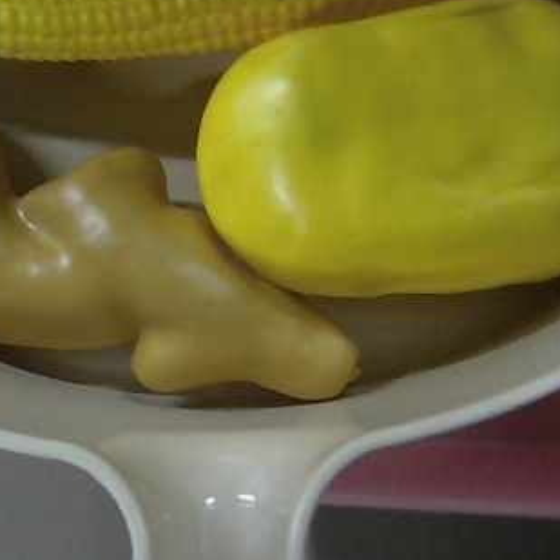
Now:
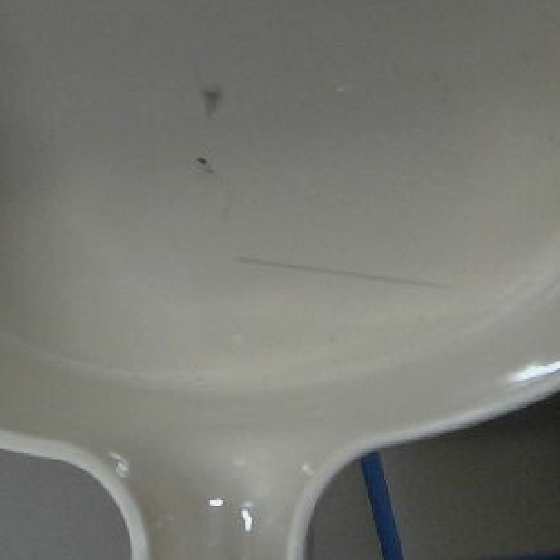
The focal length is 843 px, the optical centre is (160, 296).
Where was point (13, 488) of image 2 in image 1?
out of view
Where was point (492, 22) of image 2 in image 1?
hidden
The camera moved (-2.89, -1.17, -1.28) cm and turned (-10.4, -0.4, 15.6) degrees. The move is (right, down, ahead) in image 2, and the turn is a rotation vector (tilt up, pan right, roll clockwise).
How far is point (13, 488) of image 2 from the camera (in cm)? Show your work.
Same point in image 1: out of view, so can't triangulate
Estimated depth ≈ 47.4 cm
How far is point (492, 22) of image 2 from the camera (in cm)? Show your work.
Same point in image 1: hidden, so can't triangulate
Estimated depth ≈ 20.0 cm
